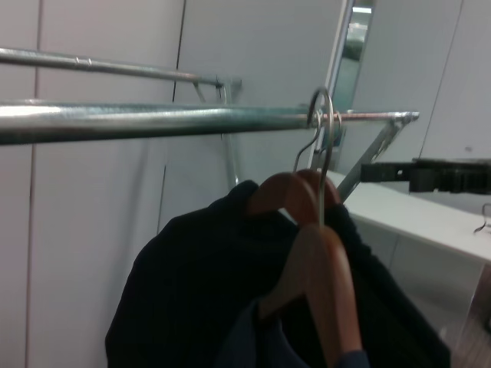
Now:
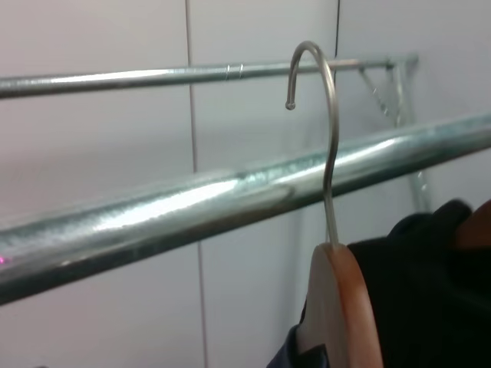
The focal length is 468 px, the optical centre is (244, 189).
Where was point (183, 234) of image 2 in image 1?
[53, 131]
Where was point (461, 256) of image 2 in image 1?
[249, 219]
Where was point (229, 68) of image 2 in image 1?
[78, 60]
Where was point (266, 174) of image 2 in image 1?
[109, 107]
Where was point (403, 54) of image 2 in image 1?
[230, 76]
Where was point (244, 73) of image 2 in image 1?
[92, 67]
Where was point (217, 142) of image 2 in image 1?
hidden
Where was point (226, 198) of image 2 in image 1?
[82, 115]
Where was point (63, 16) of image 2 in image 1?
out of view
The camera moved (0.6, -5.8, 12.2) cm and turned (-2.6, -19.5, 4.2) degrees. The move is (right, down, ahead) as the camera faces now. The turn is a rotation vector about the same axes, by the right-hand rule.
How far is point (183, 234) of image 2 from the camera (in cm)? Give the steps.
Match in image 1: (53, 131)
Lens distortion: small
With the camera's turn undone = (53, 131) rotated by (2.6, 19.5, -4.2) degrees = (217, 122)
Disparity in y = 122 − 234 = -112 px
Pixels from centre = 122 − 189 = -67 px
Depth = (focal length × move down − pixels from centre × move ahead) ÷ disparity = (468 × (-5.8) − (-67) × 12.2) ÷ (-112) = (-2714.4 − (-817.4)) ÷ (-112) = -1897 ÷ (-112) = 16.9 cm
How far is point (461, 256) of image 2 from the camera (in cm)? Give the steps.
Match in image 1: (249, 219)
Lens distortion: small
With the camera's turn undone = (249, 219) rotated by (2.6, 19.5, -4.2) degrees = (417, 192)
Disparity in y = 192 − 256 = -64 px
Pixels from centre = 192 − 189 = 3 px
Depth = (focal length × move down − pixels from centre × move ahead) ÷ disparity = (468 × (-5.8) − 3 × 12.2) ÷ (-64) = (-2714.4 − 36.6) ÷ (-64) = -2751 ÷ (-64) = 43.0 cm
